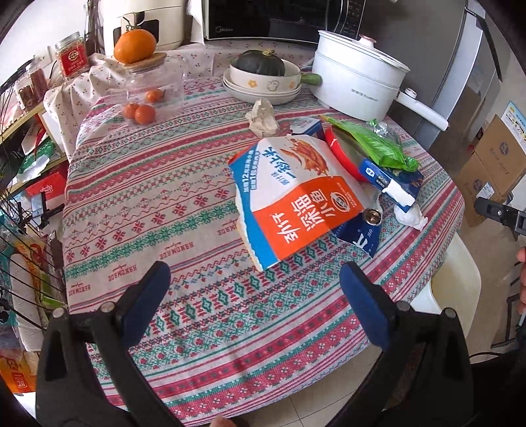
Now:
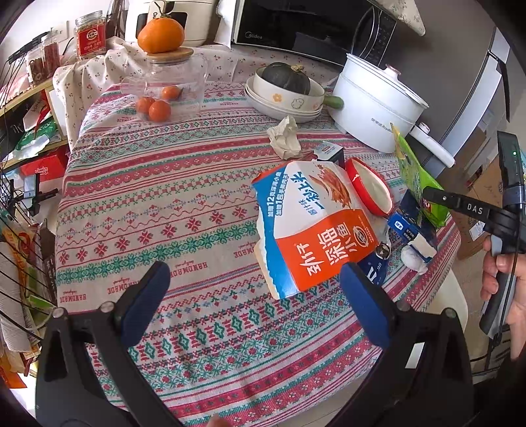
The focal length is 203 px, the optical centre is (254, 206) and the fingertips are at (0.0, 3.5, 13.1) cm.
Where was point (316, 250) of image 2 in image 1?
[291, 217]
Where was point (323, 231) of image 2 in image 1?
[296, 198]
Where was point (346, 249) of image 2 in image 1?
[322, 214]
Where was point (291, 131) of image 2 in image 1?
[265, 111]
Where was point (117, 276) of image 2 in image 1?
[115, 264]
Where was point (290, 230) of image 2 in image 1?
[264, 201]
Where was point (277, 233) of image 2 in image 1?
[253, 206]
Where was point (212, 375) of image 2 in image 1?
[202, 349]
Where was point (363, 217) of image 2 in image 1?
[343, 184]
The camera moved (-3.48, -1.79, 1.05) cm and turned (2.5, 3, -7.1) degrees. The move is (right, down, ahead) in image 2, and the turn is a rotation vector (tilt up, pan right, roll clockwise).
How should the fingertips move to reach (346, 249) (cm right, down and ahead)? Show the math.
In image 1: (322, 214)
Lens distortion: too large to triangulate
Depth by eye ≈ 17.3 cm
Right of the camera ≈ 8.7 cm
Down from the camera ≈ 4.0 cm
Offset = (right, down, depth) − fingertips = (8.7, 4.0, 17.3) − (0.0, 3.5, 13.1) = (8.7, 0.5, 4.2) cm
Would closing now pinch that exact spot? no
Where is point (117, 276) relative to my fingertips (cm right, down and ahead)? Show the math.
In image 1: (115, 264)
Lens distortion: too large to triangulate
Depth by eye ≈ 16.2 cm
Right of the camera ≈ -13.9 cm
Down from the camera ≈ 7.1 cm
Offset = (right, down, depth) − fingertips = (-13.9, 7.1, 16.2) − (0.0, 3.5, 13.1) = (-13.9, 3.6, 3.1) cm
Would closing now pinch that exact spot? no
